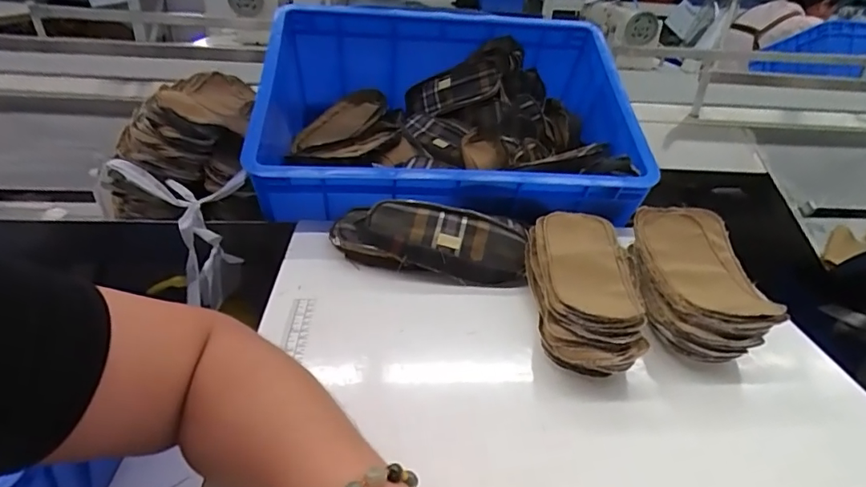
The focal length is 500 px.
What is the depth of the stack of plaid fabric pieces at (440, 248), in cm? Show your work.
Endpoints: (332, 225), (525, 263)
Actual size ≈ 22.4 cm
Size in the image = √((525 - 332)² + (263 - 225)²) = 197 px
Distance from the camera = focal length × actual size / size in the image = 500 × 22.4 / 197 = 56.9 cm
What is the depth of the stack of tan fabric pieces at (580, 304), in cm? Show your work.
Endpoints: (568, 212), (603, 376)
Actual size ≈ 16.9 cm
Size in the image = √((603 - 568)² + (376 - 212)²) = 168 px
Distance from the camera = focal length × actual size / size in the image = 500 × 16.9 / 168 = 50.3 cm
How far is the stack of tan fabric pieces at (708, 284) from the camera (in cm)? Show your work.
Endpoints: (640, 207), (745, 353)
Actual size ≈ 18.4 cm
Size in the image = √((745 - 640)² + (353 - 207)²) = 180 px
Distance from the camera = focal length × actual size / size in the image = 500 × 18.4 / 180 = 51.1 cm
